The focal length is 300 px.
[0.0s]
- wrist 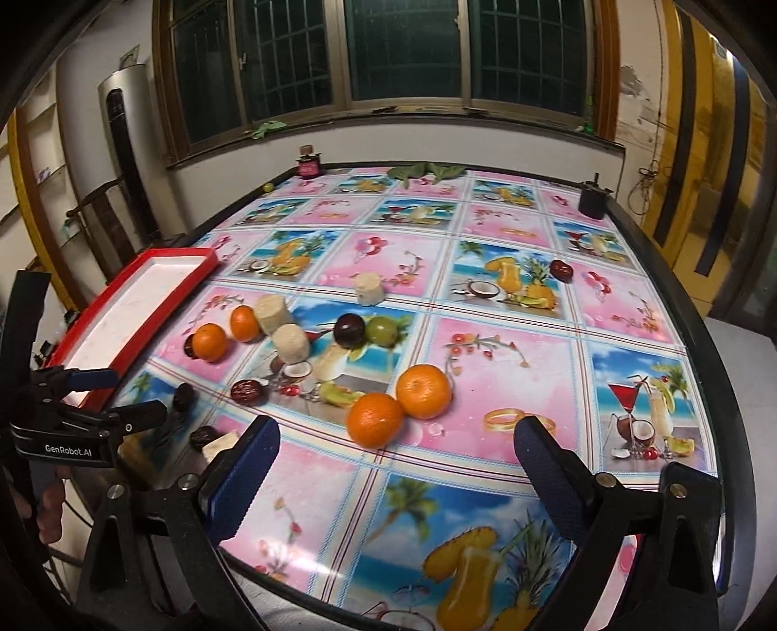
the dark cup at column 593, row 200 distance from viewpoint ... 43.1 cm
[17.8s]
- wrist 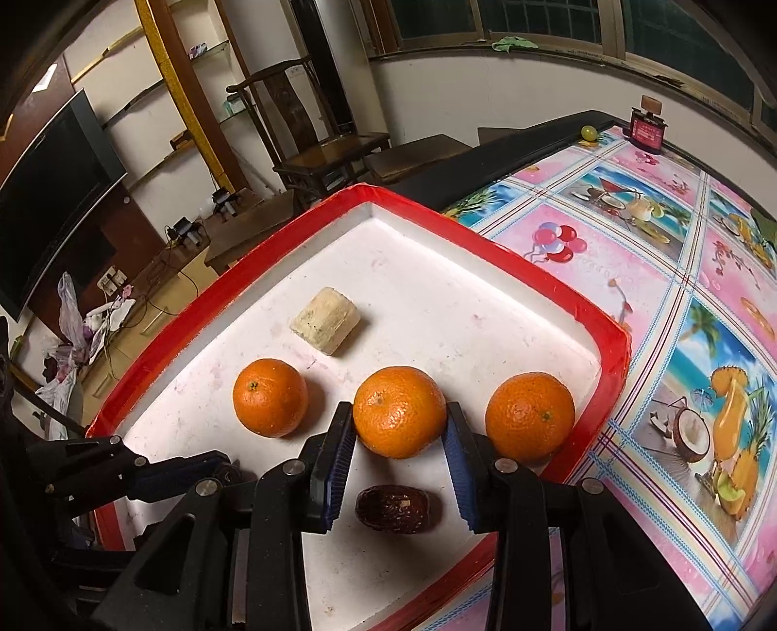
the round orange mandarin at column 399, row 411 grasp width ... 3.5 cm
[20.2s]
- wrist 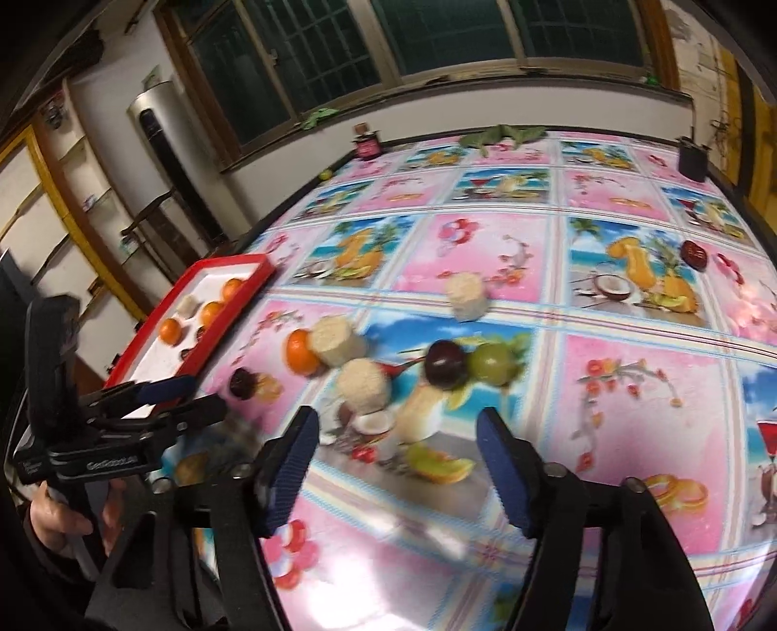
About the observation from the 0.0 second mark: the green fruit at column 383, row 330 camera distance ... 24.4 cm
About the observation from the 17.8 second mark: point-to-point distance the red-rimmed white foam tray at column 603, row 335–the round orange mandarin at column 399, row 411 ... 10.2 cm
